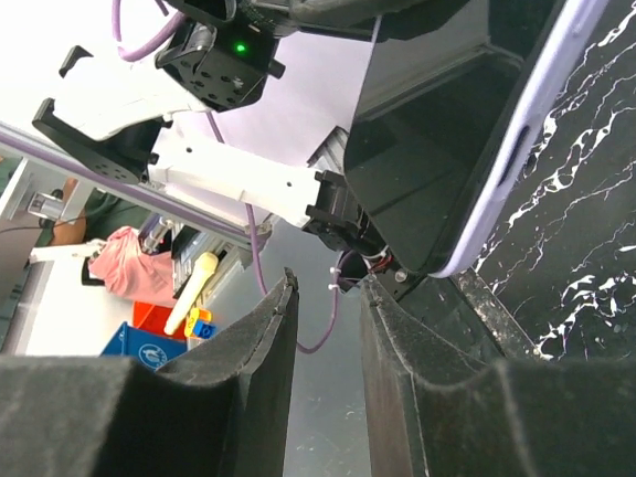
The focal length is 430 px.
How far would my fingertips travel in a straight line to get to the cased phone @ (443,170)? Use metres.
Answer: 0.054 m away.
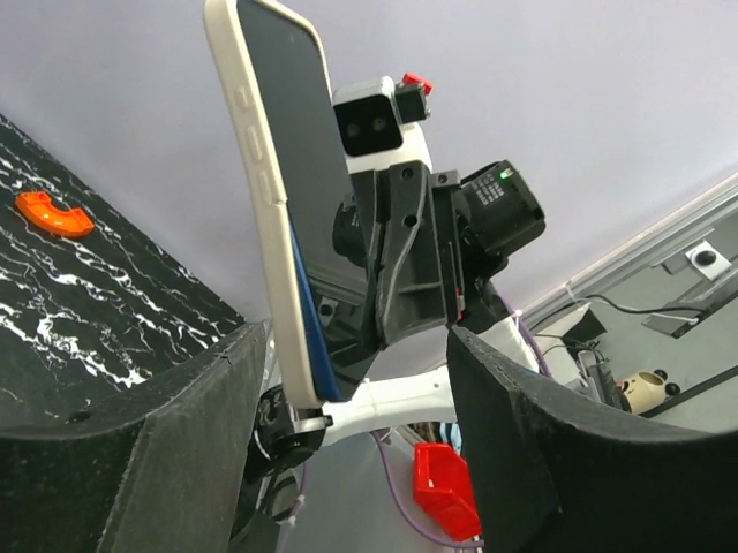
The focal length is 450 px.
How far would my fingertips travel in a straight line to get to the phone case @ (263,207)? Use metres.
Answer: 0.052 m away.
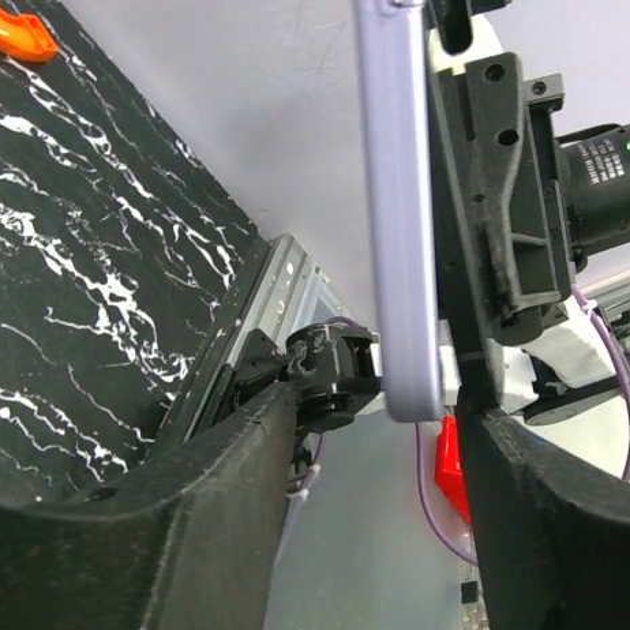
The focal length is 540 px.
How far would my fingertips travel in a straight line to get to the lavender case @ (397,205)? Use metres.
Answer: 0.064 m away.
